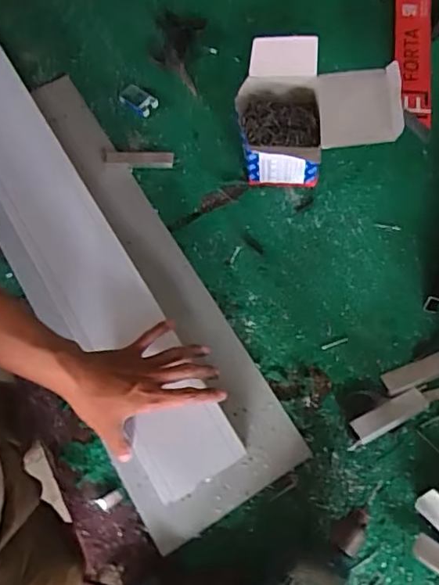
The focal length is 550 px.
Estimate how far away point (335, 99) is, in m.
0.655
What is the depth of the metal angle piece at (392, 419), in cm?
64.0
